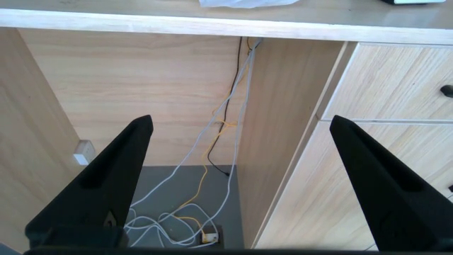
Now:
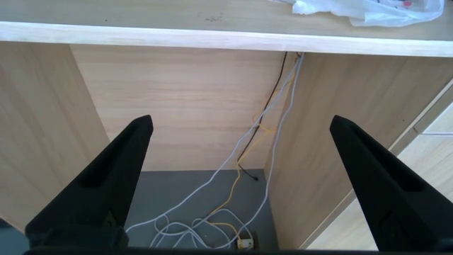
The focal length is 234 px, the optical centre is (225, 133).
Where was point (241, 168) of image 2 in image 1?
[211, 164]
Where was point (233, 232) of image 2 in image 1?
[198, 226]
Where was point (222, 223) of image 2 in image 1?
[187, 217]
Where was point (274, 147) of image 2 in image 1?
[241, 142]
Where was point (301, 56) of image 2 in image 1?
[252, 49]
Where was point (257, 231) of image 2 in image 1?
[223, 226]
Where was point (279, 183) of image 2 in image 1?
[243, 178]
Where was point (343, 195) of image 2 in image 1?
[278, 186]
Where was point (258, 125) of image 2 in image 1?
[223, 119]
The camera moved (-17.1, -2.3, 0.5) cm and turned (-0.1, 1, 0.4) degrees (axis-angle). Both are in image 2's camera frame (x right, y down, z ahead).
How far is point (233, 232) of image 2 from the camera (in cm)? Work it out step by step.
Same point in image 1: (198, 226)
Lens distortion: small
Corrected for the turn = (198, 226) rotated by (0.1, -1, -0.4) degrees = (195, 226)
Parallax in x = 195 - 233 = -38 px
Pixels from centre = 195 - 225 = -30 px
Depth = (focal length * move right - pixels from centre * move ahead) / parallax = (234 * (-17.1) - (-30) * 0.5) / (-38) = (-4001.4 - (-15)) / (-38) = -3986.4 / (-38) = 104.9 cm
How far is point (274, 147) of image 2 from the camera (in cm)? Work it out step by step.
Same point in image 1: (241, 142)
Lens distortion: small
Corrected for the turn = (241, 142) rotated by (0.1, -1, -0.4) degrees = (237, 141)
Parallax in x = 237 - 274 = -37 px
Pixels from centre = 237 - 225 = 12 px
Depth = (focal length * move right - pixels from centre * move ahead) / parallax = (234 * (-17.1) - 12 * 0.5) / (-37) = (-4001.4 - 6) / (-37) = -4007.4 / (-37) = 108.3 cm
